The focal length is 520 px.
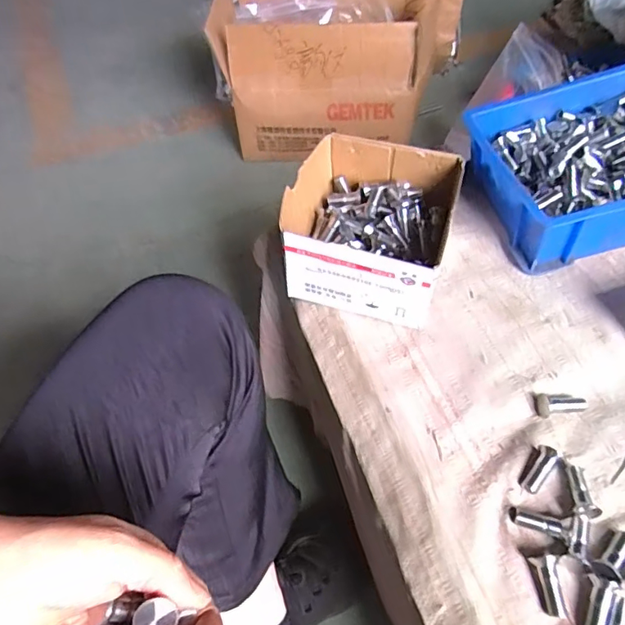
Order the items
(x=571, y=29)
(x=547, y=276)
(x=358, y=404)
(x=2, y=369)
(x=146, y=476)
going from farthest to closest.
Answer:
(x=571, y=29)
(x=2, y=369)
(x=547, y=276)
(x=358, y=404)
(x=146, y=476)

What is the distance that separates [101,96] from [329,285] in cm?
119.2

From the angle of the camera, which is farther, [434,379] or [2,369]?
[2,369]

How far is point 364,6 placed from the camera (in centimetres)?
107.9

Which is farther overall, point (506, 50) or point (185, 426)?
point (506, 50)

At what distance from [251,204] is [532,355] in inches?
28.49

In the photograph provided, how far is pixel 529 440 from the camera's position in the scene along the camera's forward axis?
1.314 ft

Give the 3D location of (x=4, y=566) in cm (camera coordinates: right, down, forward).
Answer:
(-13.9, 11.4, 23.4)

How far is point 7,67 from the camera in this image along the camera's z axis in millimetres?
1442

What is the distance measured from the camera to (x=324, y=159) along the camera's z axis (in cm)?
50.7

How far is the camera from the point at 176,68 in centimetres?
132.8

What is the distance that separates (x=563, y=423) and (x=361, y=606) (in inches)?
13.08

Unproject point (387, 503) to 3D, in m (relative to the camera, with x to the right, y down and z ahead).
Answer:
(0.055, 0.141, 0.385)

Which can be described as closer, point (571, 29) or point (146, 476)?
point (146, 476)

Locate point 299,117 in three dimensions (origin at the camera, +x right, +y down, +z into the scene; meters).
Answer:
(-0.025, -0.390, 1.041)

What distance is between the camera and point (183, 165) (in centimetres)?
116.7

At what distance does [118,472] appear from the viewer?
0.364 m

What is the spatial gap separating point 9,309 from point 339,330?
71.2 cm

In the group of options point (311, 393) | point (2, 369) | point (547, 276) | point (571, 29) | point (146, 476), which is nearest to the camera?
point (146, 476)

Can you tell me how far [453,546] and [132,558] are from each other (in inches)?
8.37

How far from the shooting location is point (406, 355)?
0.450 m

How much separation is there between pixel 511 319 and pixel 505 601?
0.229m

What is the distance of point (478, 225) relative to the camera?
1.801 feet
